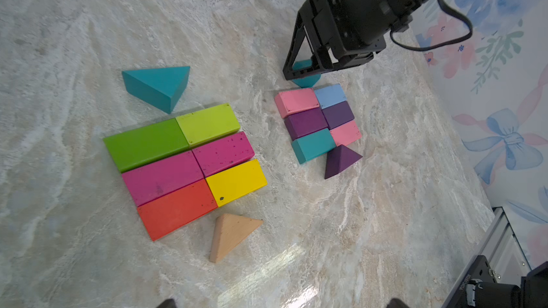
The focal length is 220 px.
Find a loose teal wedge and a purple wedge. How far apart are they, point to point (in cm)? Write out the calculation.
Loose teal wedge: at (158, 84), depth ≈ 19.6 cm
Purple wedge: at (341, 159), depth ≈ 28.9 cm
Gap in the image plane ≈ 19.6 cm
Depth gap = 28.9 - 19.6 = 9.3 cm
Distance = √(gap in the image plane² + depth gap²) = √(19.6² + 9.3²) = 21.7 cm
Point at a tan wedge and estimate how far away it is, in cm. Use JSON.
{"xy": [230, 233], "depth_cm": 19.8}
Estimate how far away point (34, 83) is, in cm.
17.8
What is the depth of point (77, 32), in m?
0.20
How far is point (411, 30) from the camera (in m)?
0.55
